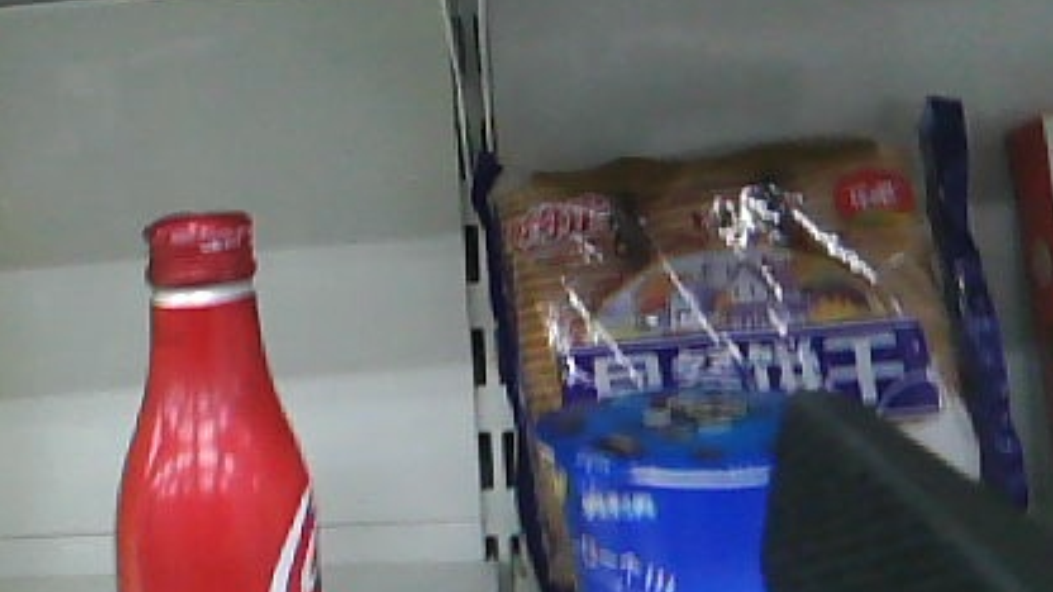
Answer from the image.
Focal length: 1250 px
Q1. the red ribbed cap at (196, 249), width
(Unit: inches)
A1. 1.0

